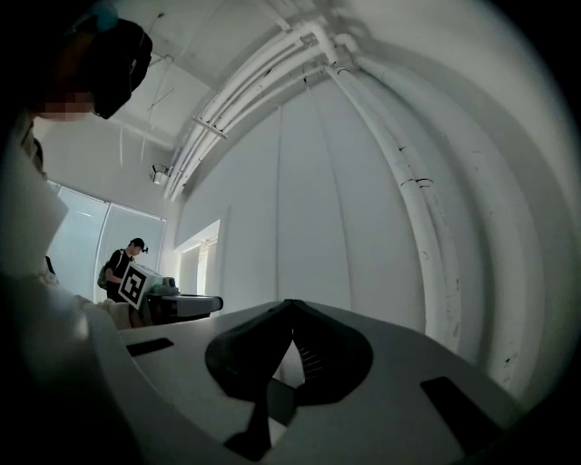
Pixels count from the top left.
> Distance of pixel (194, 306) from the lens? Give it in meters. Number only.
0.182
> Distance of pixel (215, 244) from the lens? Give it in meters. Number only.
1.355
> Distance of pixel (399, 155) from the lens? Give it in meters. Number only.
0.293
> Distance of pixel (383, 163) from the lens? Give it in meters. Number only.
0.403
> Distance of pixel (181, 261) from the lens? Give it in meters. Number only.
2.128
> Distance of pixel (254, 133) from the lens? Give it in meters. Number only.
1.127
